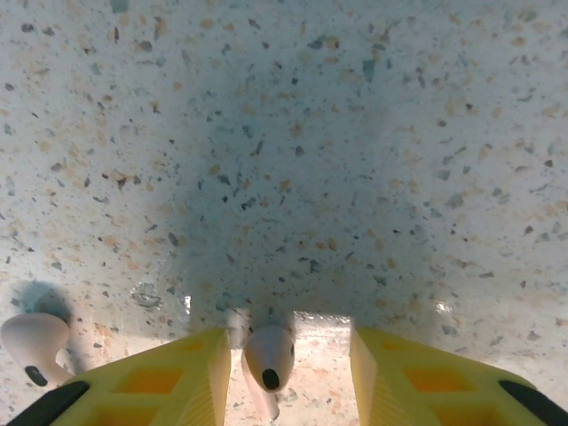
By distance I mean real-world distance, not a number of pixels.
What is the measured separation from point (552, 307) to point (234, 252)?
0.081 metres

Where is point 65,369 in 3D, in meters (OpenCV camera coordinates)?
(-0.063, 0.044, 0.098)

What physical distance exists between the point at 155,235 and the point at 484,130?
0.081 meters

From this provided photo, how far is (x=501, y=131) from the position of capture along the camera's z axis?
7.4 centimetres

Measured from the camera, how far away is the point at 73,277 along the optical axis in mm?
95

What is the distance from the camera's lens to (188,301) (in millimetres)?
94

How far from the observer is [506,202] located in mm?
79

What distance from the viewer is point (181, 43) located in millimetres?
74

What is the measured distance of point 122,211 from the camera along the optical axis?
0.288 ft

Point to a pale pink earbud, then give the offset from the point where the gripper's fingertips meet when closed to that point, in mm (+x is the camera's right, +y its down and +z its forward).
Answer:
(269, 359), offset (-5, 0, -10)

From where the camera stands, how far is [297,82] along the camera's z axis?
75mm

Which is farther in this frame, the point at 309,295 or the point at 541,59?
the point at 309,295

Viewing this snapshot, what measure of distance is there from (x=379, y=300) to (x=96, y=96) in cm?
8.4

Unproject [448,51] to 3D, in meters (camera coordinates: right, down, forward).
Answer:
(0.033, -0.034, 0.071)

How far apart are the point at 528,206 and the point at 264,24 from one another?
2.80 inches

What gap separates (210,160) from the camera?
0.082 metres

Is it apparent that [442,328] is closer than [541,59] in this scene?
No
